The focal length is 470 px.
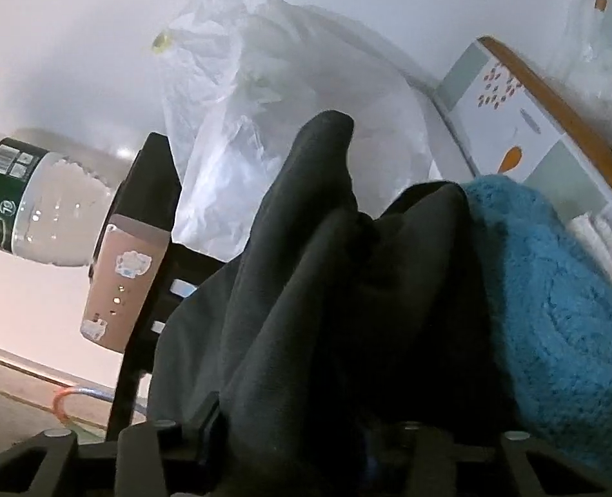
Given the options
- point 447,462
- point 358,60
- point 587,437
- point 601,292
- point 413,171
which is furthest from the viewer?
point 358,60

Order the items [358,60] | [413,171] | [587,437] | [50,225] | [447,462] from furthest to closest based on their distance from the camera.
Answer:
[50,225], [358,60], [413,171], [587,437], [447,462]

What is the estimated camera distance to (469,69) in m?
0.614

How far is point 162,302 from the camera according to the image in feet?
2.107

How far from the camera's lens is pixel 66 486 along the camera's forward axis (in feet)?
0.222

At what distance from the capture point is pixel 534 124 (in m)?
0.450

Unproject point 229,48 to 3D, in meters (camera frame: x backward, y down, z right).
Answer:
(-0.515, -0.231, -0.086)

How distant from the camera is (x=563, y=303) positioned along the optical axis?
0.186 metres

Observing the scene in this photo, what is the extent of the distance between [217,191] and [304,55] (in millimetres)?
207

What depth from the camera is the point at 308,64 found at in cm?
46.4

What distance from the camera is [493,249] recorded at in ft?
0.743

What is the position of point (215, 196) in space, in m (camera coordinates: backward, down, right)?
(-0.353, -0.039, -0.067)

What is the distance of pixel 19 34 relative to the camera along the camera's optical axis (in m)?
0.608

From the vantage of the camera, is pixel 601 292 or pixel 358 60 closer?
pixel 601 292

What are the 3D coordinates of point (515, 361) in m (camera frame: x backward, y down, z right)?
(-0.177, 0.044, 0.085)

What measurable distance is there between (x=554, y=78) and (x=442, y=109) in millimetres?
197

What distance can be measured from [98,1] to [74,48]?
0.088m

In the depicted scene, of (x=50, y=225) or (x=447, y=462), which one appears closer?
(x=447, y=462)

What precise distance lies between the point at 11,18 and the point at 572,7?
2.787 feet

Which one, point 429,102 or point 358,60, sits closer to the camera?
point 358,60

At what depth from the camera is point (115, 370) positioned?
1190 millimetres

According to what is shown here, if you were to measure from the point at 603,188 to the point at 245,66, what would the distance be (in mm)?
343

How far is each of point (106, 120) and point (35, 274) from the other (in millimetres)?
444
